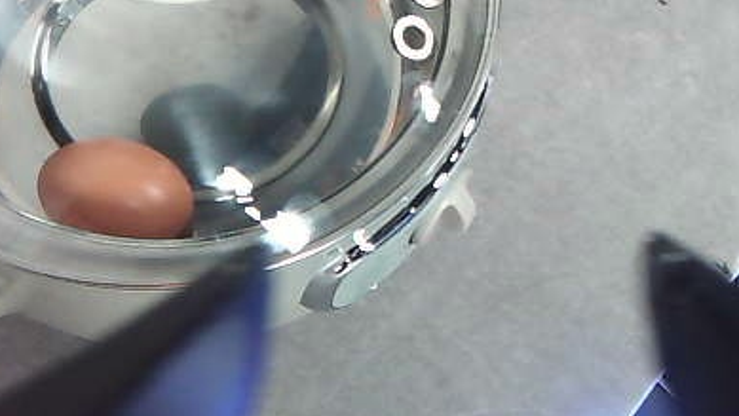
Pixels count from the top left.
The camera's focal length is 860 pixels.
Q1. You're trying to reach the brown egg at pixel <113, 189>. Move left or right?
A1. Left

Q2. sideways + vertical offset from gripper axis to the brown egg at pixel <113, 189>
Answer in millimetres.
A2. 127 millimetres left, then 75 millimetres down

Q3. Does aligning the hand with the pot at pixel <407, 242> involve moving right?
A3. Nope

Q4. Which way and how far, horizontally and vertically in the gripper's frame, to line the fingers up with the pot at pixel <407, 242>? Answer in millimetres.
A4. 20 millimetres left, then 105 millimetres down

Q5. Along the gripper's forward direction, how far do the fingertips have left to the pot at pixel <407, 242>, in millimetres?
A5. 186 millimetres

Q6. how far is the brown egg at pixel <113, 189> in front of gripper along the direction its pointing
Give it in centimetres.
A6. 17.3 centimetres

